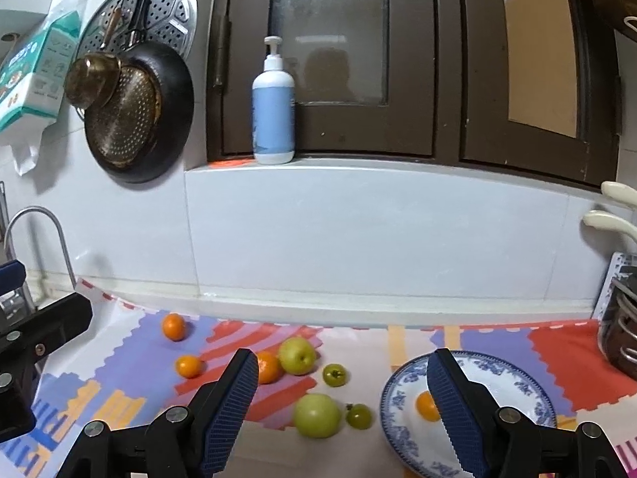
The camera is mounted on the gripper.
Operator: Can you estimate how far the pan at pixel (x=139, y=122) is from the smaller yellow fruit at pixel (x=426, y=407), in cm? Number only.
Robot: 51.3
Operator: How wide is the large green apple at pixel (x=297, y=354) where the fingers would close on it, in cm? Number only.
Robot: 4.5
